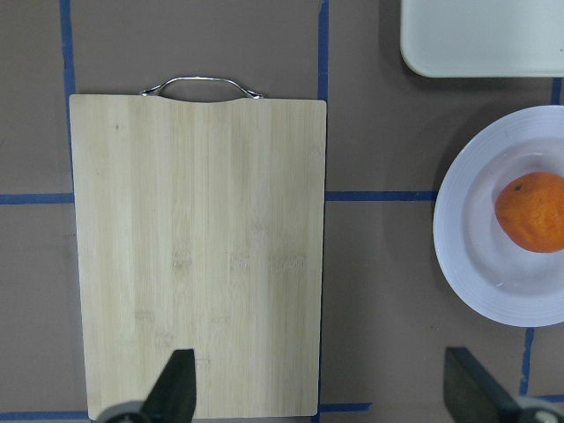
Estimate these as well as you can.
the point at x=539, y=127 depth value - 390 mm
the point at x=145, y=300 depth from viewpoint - 413 mm
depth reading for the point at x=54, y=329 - 422 mm
